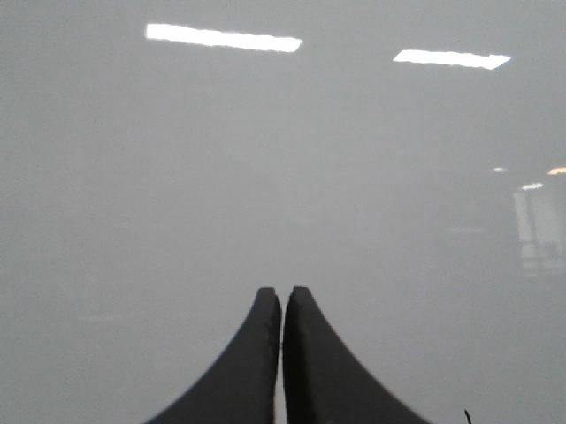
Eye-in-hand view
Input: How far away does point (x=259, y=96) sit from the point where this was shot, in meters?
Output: Approx. 0.357 meters
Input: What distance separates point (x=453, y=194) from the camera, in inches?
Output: Approx. 15.7 inches
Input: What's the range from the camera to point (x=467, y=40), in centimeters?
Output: Approx. 44.1 centimeters
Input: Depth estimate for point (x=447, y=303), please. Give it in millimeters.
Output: Approx. 372 millimeters
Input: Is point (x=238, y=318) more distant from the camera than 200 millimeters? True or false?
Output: True
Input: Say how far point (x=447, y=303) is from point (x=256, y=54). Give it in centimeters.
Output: Approx. 26.4 centimeters
